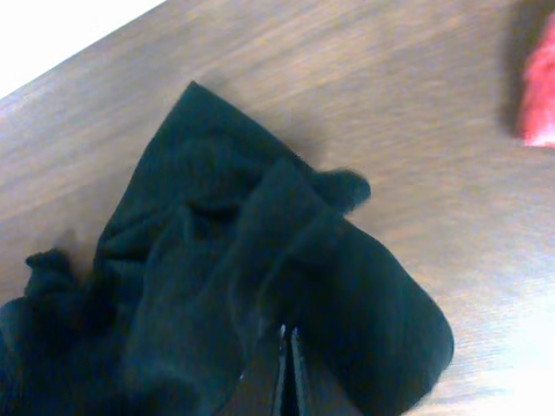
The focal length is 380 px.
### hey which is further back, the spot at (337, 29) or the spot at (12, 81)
The spot at (12, 81) sits farther back.

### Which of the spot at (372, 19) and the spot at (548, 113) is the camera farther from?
The spot at (372, 19) is more distant.

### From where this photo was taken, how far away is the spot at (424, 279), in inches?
It's about 10.8 inches away.

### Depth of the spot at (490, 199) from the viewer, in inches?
Its depth is about 10.3 inches.

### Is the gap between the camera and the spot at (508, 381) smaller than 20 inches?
Yes

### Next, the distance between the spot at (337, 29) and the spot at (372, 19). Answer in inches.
That's roughly 1.2 inches.

